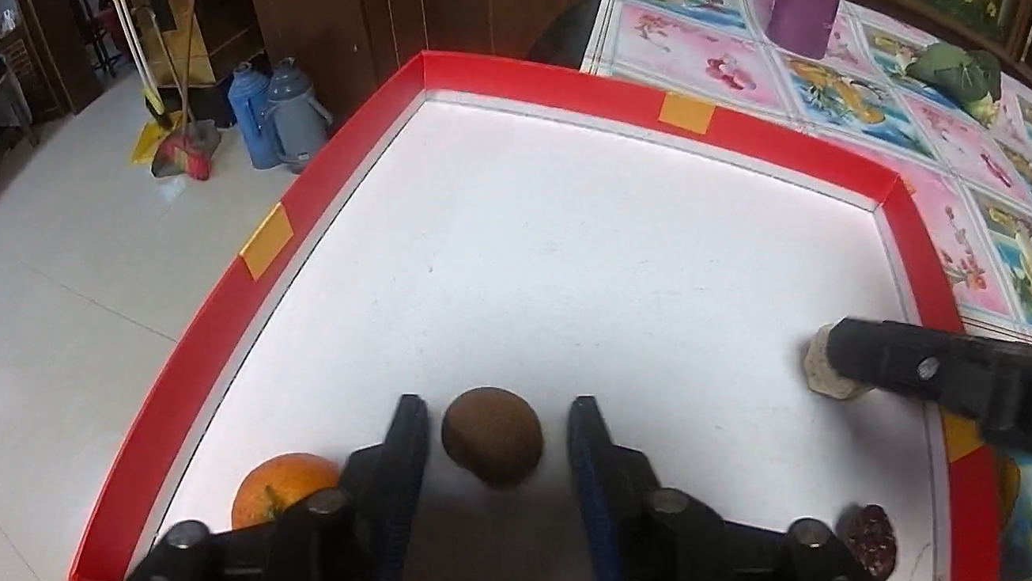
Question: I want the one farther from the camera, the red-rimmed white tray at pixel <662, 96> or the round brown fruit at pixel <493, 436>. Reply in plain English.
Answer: Comparing the red-rimmed white tray at pixel <662, 96> with the round brown fruit at pixel <493, 436>, the object at greater depth is the red-rimmed white tray.

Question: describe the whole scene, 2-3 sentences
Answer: A robot gripper is positioned around a round brown fruit inside a shallow white box with red sides, with an orange fruit at lower left and a wrinkled dark red item at lower right. Another black gripper-like part on the right is touching a small beige block. Behind the box are a table with a colorful patterned cover and a pale floor with two flasks, a broom and dustpans.

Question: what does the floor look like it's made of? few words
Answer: Pale, glossy tile

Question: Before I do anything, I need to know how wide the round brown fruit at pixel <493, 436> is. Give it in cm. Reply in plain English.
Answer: For the round brown fruit at pixel <493, 436>, the width is 2.6 cm.

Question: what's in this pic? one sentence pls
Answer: Black gripper jaws are on either side of a round brown fruit in a shallow white tray with red edges, with an orange fruit and a few other small items nearby.

